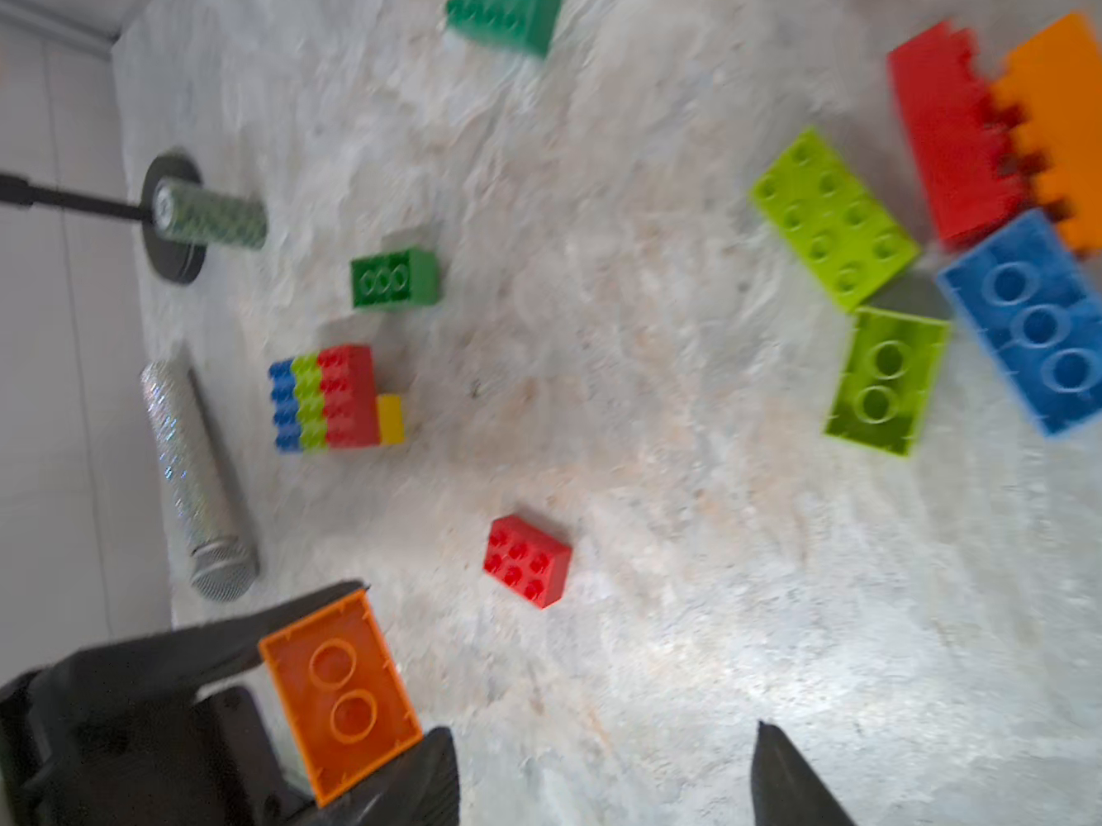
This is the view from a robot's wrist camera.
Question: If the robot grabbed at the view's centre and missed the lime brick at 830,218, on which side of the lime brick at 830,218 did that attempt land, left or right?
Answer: left

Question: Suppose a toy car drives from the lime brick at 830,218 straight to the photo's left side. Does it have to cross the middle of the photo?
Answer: yes

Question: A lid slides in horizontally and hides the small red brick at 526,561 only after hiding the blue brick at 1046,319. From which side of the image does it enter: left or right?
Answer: right

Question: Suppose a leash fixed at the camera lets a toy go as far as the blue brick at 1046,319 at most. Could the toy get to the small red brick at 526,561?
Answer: no

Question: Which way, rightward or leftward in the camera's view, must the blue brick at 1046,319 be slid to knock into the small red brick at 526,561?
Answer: leftward

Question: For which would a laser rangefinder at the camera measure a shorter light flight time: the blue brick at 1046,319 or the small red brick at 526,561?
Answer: the blue brick

